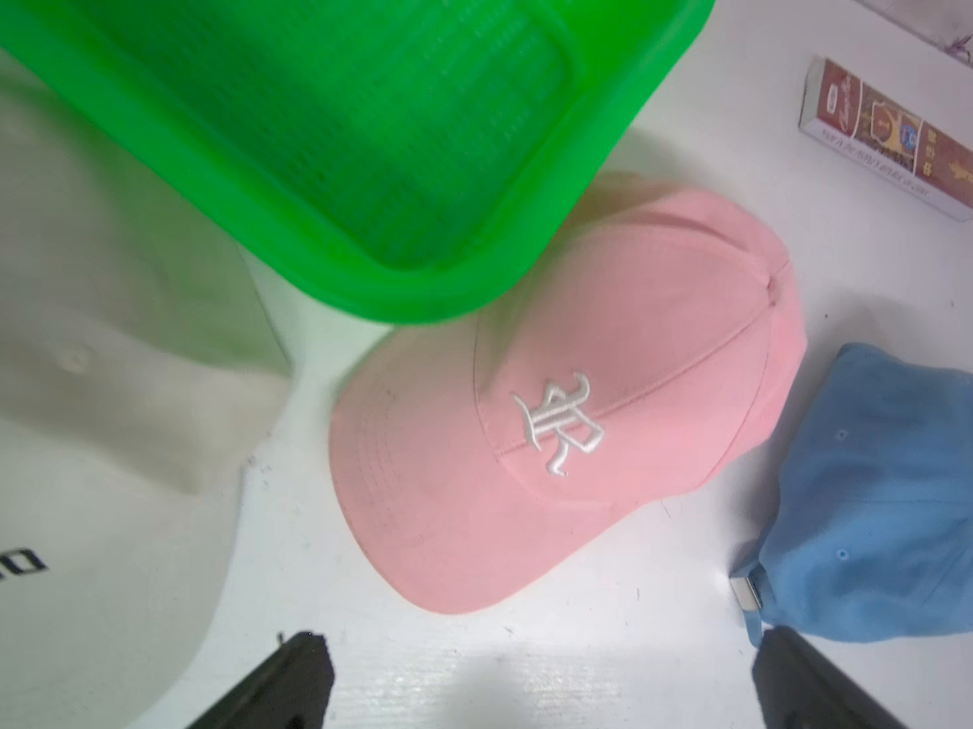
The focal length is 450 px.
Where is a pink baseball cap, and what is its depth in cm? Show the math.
Position in the image: (516, 421)
Opposite edges: (363, 549), (776, 237)
Size in the image = sqrt((776 - 363)**2 + (549 - 237)**2) = 518 px
Real size ~ 24.5 cm
Depth = focal length * real size / size in the image = 450 * 24.5 / 518 = 21.3 cm
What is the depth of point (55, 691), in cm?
20.9
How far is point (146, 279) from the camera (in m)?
0.156
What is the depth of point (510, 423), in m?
0.224
